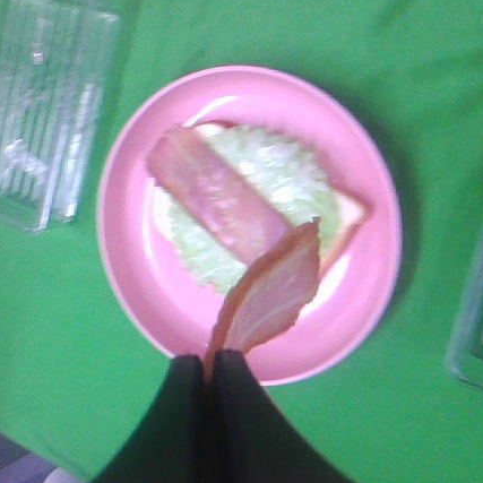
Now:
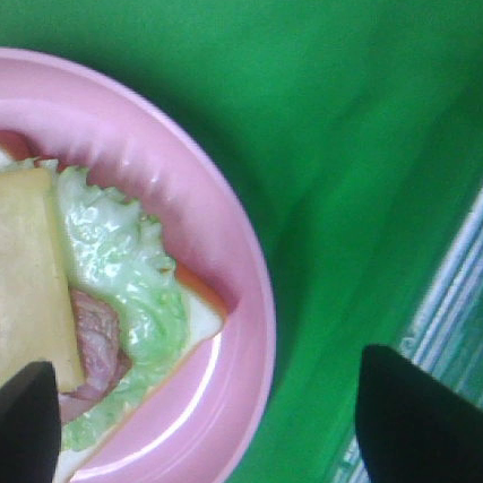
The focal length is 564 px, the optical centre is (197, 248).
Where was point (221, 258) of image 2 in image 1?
[360, 176]
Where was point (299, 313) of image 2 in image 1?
[422, 211]
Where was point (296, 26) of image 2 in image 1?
[397, 22]
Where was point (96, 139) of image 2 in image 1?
[275, 114]
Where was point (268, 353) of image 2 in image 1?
[392, 221]
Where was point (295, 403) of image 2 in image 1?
[427, 280]
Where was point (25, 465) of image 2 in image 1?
on the gripper
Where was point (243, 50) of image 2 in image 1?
[364, 44]
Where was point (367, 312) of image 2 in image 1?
[473, 203]
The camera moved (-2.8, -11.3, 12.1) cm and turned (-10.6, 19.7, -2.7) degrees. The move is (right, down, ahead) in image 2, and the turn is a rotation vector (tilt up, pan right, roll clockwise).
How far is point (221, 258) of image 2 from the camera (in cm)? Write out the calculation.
Same point in image 1: (360, 176)
Lens distortion: small
Corrected for the turn = (360, 176) rotated by (10.6, -19.7, 2.7) degrees = (169, 74)
Shift in y = 74 - 258 = -184 px
Pixels from centre = 74 - 248 = -174 px
Depth = (focal length · move down - pixels from centre · move ahead) / shift = (564 · (-11.3) - (-174) · 12.1) / (-184) = (-6373.2 - (-2105.4)) / (-184) = -4267.8 / (-184) = 23.2 cm
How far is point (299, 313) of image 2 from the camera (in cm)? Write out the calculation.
Same point in image 1: (422, 211)
Lens distortion: small
Corrected for the turn = (422, 211) rotated by (10.6, -19.7, 2.7) degrees = (224, 115)
Shift in y = 115 - 313 = -198 px
Pixels from centre = 115 - 248 = -133 px
Depth = (focal length · move down - pixels from centre · move ahead) / shift = (564 · (-11.3) - (-133) · 12.1) / (-198) = (-6373.2 - (-1609.3)) / (-198) = -4763.9 / (-198) = 24.1 cm
